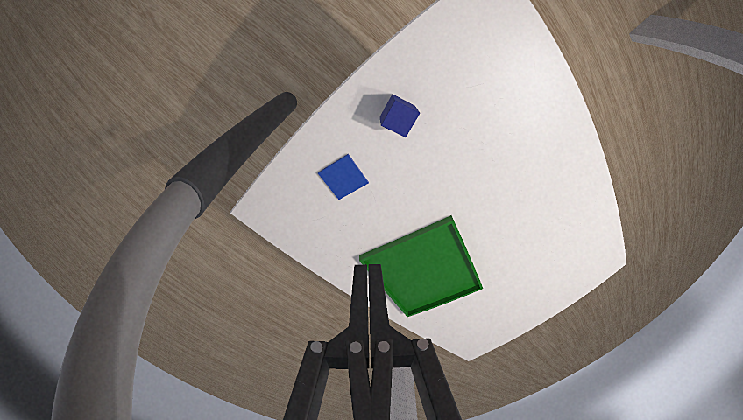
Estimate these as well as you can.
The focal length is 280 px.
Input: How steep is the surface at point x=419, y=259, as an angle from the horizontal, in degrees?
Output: 0°
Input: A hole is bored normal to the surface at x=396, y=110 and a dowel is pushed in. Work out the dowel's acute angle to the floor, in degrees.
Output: 89°
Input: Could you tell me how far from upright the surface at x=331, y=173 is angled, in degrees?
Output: 90°
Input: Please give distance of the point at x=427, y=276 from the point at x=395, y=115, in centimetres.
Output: 34.2 centimetres
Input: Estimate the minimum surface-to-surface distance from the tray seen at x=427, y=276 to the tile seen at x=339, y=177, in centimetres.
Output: 12.3 centimetres
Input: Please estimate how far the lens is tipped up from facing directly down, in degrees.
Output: 34°
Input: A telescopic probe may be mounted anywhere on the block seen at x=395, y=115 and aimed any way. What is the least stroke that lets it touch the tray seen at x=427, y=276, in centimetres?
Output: 17.9 centimetres
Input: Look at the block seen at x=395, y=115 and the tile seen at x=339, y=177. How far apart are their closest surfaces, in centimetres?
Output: 7.2 centimetres
